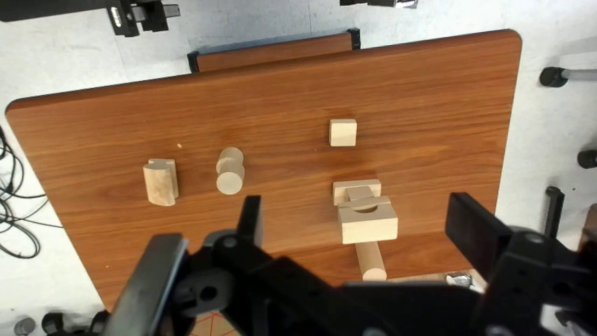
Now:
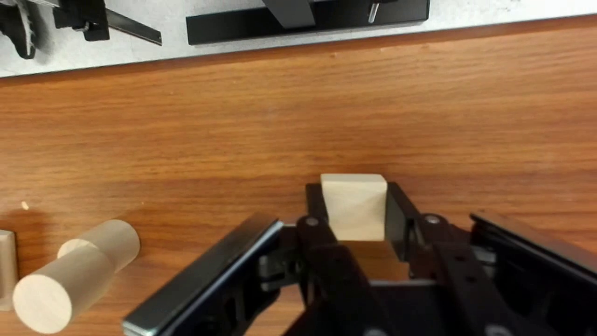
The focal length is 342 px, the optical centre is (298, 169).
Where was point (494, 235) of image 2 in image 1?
on the gripper
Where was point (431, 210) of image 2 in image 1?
[376, 127]
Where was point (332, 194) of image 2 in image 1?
[335, 129]
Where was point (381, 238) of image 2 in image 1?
[354, 145]
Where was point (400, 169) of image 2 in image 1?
[364, 110]
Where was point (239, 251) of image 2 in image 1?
on the gripper
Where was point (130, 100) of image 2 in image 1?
[235, 89]
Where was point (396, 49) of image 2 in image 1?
[360, 60]
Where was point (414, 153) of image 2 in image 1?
[369, 104]
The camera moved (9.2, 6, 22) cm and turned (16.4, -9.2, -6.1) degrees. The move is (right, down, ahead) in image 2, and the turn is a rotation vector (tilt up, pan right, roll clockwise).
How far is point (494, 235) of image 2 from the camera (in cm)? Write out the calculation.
In image 1: it moves with the camera, so can't triangulate
Estimated depth: about 11.7 cm
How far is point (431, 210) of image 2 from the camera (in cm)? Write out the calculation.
In image 1: (376, 127)
Lens distortion: small
Without the rotation = (376, 127) rotated by (-16.4, 9.2, 6.1) degrees = (437, 238)
Shift in y = 238 - 210 = 28 px
Pixels from centre = 238 - 169 = 69 px
Depth = (focal length * move down - pixels from centre * move ahead) / shift = (342 * 6 - 69 * 22) / 28 = (2052 - 1518) / 28 = 534 / 28 = 19.1 cm
